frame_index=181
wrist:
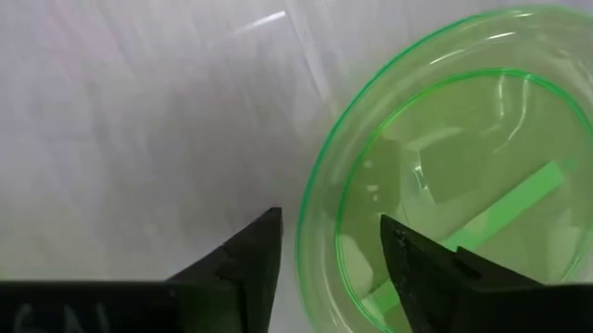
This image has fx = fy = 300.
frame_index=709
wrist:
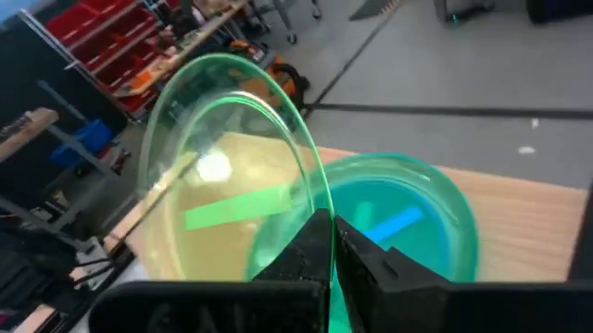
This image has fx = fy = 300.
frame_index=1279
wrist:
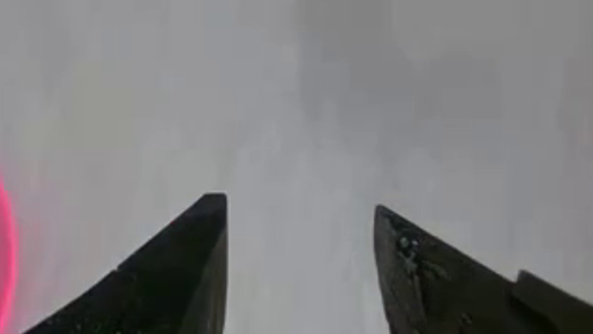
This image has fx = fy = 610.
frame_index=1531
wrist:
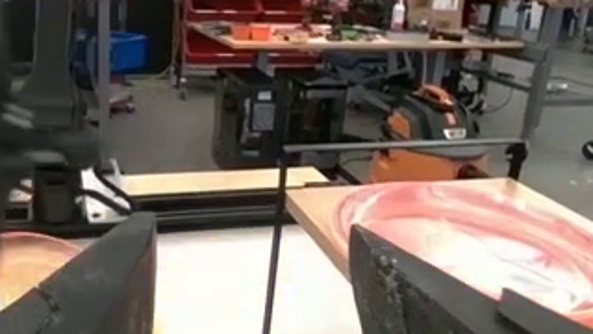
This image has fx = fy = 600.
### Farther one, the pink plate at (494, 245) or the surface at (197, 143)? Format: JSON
{"result": "surface at (197, 143)"}

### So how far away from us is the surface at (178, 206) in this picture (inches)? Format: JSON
{"result_in": 27.5}

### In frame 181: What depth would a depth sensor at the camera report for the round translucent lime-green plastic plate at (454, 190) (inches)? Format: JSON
{"result_in": 4.9}

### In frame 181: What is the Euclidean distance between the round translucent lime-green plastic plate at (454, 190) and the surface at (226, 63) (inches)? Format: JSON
{"result_in": 4.0}

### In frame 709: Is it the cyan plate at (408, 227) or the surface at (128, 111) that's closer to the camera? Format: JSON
{"result": "cyan plate at (408, 227)"}

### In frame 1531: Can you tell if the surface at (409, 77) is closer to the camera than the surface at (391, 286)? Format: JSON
{"result": false}

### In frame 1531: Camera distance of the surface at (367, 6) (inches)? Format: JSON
{"result_in": 139.7}

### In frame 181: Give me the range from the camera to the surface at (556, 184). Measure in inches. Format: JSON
{"result_in": 5.1}

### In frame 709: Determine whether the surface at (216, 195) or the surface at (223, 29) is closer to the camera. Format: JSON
{"result": "surface at (216, 195)"}

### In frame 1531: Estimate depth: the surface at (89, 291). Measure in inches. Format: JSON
{"result_in": 2.8}

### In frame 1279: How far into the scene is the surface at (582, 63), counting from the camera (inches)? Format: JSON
{"result_in": 11.3}

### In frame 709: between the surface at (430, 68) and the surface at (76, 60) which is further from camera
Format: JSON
{"result": "surface at (76, 60)"}

